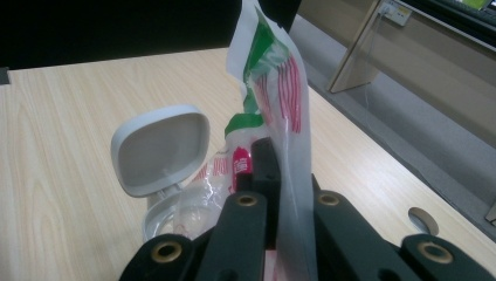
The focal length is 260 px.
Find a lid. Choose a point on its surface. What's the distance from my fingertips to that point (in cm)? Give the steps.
Where the fingertips would meet: pixel (267, 155), depth ≈ 11.2 cm
Lid: pixel (159, 145), depth ≈ 18.5 cm
Forward = object depth - fingertip depth = 18.5 - 11.2 = 7.3 cm
Right of the fingertips ≈ -7.3 cm
Down from the fingertips ≈ -0.2 cm
Total distance = sqrt(forward^2 + right^2 + down^2) = sqrt(7.3^2 + (-7.3)^2 + (-0.2)^2) = 10.3 cm
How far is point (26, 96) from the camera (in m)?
0.37
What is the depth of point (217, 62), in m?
0.57
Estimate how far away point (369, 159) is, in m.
0.47
